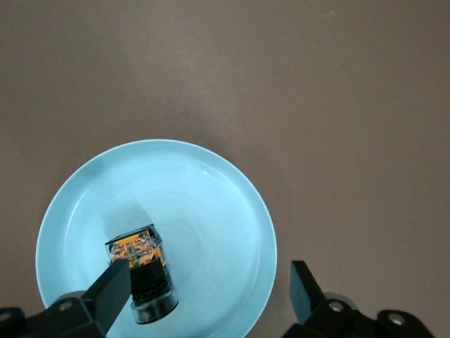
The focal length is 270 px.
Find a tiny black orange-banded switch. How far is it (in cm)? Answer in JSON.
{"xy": [139, 246], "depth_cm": 20.2}
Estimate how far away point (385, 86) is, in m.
0.248
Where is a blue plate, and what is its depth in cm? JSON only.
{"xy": [208, 213], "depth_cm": 23.1}
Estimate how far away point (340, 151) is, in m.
0.244
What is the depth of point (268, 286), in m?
0.220
